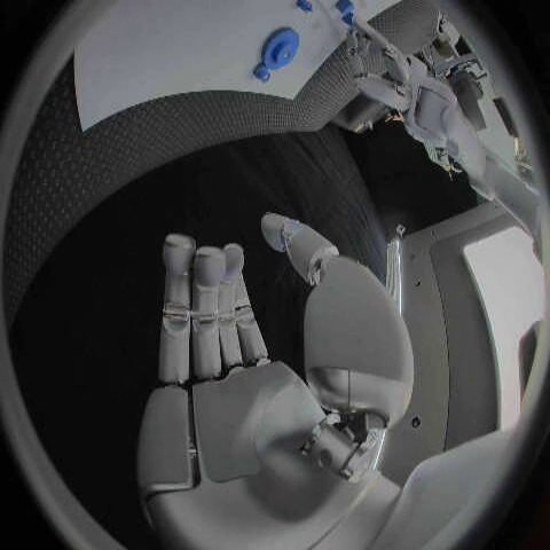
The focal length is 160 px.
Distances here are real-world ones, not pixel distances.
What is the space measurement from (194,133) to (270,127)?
24.8cm

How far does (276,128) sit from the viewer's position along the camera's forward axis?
0.386 meters

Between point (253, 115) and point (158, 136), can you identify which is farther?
point (253, 115)

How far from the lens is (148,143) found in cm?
14.4

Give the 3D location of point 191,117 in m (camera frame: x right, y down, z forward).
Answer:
(-0.116, -0.186, 0.166)

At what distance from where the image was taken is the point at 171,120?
0.472 ft

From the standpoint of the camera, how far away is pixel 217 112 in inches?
7.62

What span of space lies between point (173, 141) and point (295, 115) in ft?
1.196

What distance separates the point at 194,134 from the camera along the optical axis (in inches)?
7.91

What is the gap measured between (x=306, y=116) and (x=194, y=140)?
407mm

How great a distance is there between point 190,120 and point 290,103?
26.3cm

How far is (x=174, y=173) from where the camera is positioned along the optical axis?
0.225 m

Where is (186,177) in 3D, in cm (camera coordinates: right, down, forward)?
(-15.7, -14.6, 24.3)

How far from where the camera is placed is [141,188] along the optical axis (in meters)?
0.182

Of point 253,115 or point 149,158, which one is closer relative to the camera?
point 149,158

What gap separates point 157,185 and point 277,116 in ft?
1.047

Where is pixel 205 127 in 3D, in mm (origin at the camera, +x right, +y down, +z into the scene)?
(-111, -202, 206)

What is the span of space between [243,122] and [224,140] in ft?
0.172

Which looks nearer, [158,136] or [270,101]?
[158,136]

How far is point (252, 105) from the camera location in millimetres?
233

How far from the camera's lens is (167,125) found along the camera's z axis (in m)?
0.146
